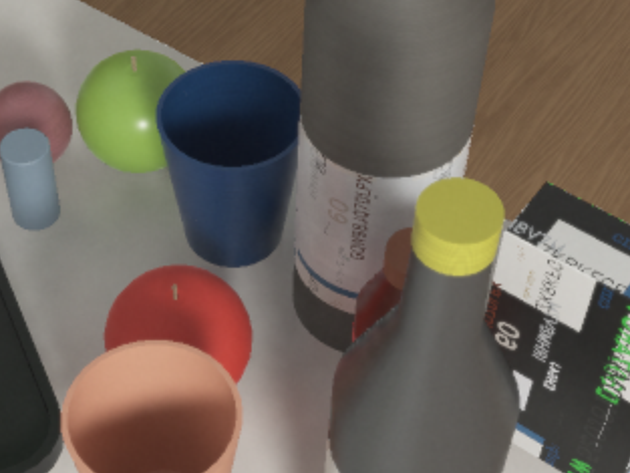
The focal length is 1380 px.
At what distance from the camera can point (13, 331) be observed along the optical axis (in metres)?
0.80

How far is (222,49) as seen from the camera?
205.9 centimetres

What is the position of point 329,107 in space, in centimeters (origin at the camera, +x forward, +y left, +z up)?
(65.9, -0.7, 6.1)

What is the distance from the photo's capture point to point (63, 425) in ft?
2.11

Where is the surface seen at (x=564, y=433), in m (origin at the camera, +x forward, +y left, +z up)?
(0.731, -0.130, -0.103)

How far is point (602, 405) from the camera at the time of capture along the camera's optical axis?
0.69 m

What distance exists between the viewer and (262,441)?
0.76 meters

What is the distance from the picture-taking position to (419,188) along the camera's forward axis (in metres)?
0.69

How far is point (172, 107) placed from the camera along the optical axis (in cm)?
79.4

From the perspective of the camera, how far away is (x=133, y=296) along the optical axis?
73.4 centimetres

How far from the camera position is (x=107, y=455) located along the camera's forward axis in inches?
27.86

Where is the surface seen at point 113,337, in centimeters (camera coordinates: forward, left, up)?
(73.3, 10.7, -5.4)
